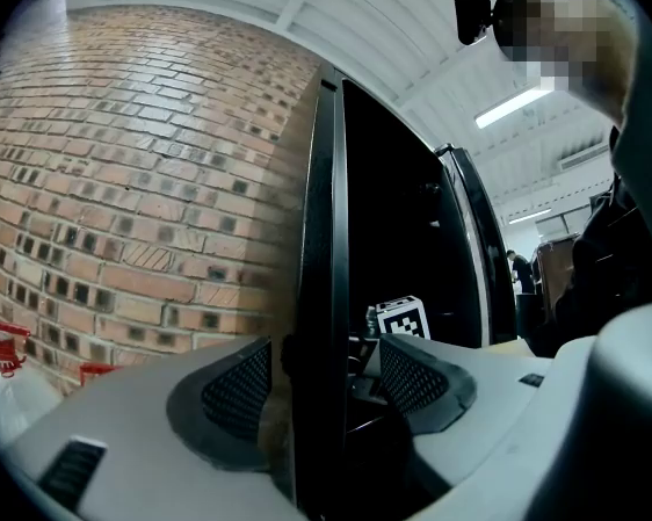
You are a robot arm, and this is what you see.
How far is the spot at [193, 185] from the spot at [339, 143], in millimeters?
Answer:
430
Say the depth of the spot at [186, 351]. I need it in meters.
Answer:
0.307
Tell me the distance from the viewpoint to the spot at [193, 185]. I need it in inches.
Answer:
14.2
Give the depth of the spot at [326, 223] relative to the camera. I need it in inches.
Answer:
4.3
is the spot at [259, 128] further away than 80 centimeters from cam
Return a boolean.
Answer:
False
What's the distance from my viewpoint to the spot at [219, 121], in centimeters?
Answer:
41.0
